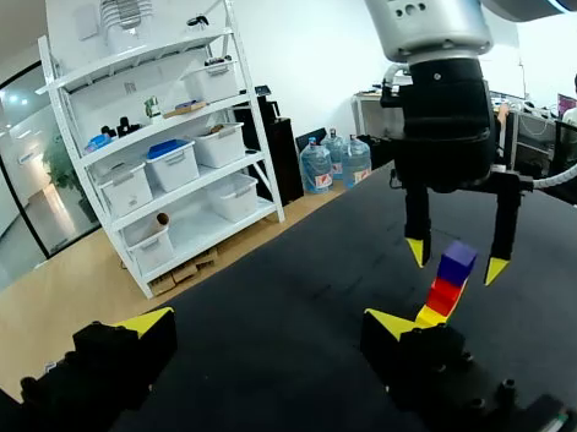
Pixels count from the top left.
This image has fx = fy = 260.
- the spot at pixel [196, 271] vs the purple cube located at [460, 258] nearer camera: purple cube located at [460, 258]
- the spot at pixel [349, 263] vs the spot at pixel [450, 300] nearer camera: spot at pixel [450, 300]
- the spot at pixel [251, 182] vs the spot at pixel [375, 402] nearer camera: spot at pixel [375, 402]
